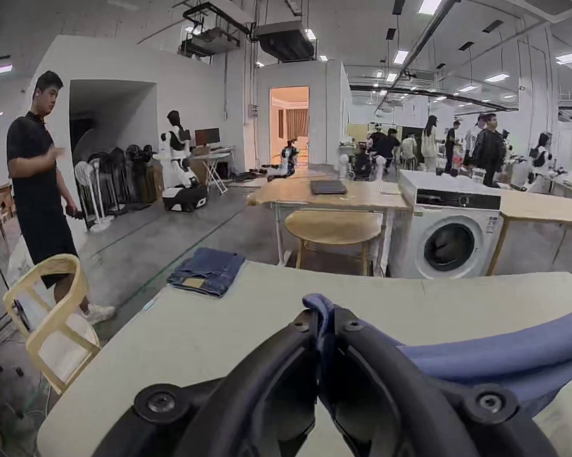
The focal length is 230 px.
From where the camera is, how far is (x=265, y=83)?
17.624ft

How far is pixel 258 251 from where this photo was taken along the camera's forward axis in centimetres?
224.4

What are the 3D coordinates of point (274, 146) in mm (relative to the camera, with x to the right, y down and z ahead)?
(-362, -2330, 6219)

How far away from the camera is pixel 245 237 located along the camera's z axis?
2527 mm

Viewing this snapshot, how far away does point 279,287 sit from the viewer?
0.83 m

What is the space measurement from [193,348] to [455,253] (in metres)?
1.46

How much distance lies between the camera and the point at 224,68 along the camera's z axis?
188.61 inches

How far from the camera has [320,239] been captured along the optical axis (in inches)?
57.88

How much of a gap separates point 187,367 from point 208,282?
34.7 centimetres

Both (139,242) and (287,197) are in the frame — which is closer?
(287,197)

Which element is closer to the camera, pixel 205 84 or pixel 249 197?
pixel 249 197

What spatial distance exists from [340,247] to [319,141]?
14.136 ft

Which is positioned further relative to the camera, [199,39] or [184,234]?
[199,39]

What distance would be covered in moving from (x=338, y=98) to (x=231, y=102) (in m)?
2.77

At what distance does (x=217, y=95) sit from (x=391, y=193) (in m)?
5.60

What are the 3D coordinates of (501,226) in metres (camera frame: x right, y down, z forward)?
(1.374, 0.015, 1.002)

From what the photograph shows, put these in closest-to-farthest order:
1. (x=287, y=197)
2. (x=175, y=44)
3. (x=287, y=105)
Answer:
(x=287, y=197) < (x=175, y=44) < (x=287, y=105)

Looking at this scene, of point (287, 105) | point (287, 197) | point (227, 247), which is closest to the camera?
point (287, 197)

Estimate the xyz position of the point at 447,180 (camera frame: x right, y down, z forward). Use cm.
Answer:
(102.9, -29.9, 117.0)

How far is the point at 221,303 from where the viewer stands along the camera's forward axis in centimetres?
74.5

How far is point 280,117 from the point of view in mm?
6058

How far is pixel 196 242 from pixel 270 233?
871 millimetres

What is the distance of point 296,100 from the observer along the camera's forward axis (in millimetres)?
5739
